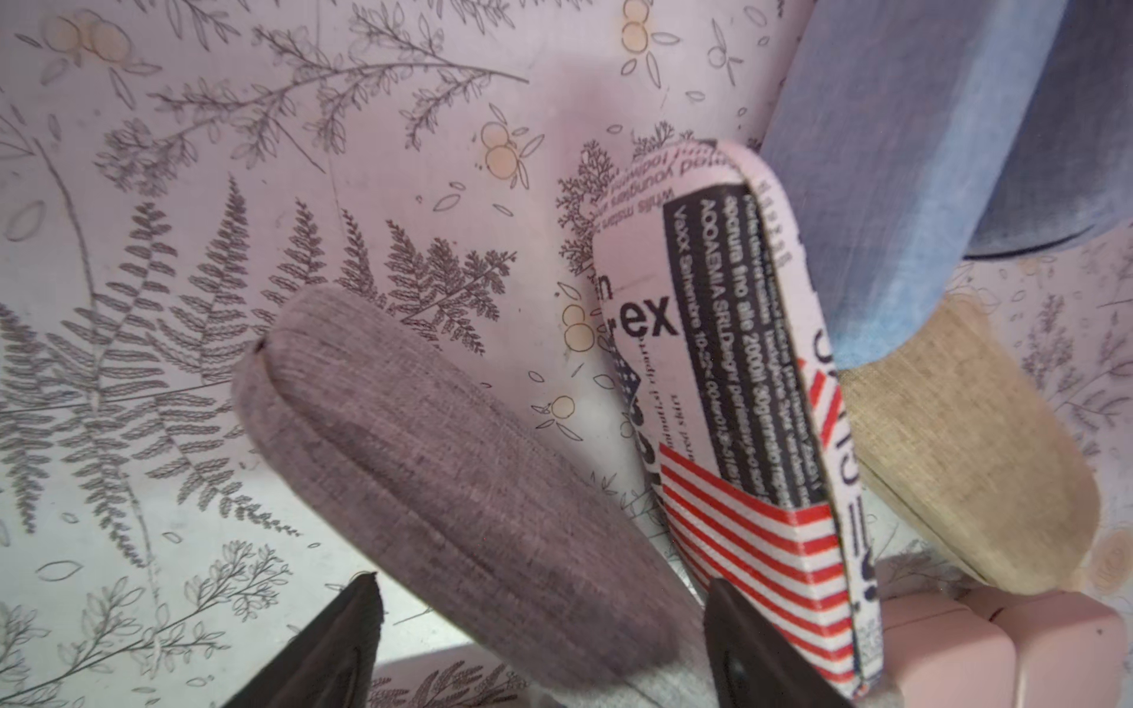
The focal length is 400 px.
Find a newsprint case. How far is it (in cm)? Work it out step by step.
Pixel: (736, 379)
Endpoints: (655, 453), (842, 400)
Apparent span = √((842 − 655)² + (453 − 400)²) = 194 px
Actual span ≈ 4.9 cm
Distance = focal length × actual span / apparent span = 400 × 4.9 / 194 = 10.1 cm
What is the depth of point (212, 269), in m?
0.115
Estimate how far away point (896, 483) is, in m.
0.155
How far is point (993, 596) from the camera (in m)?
0.191
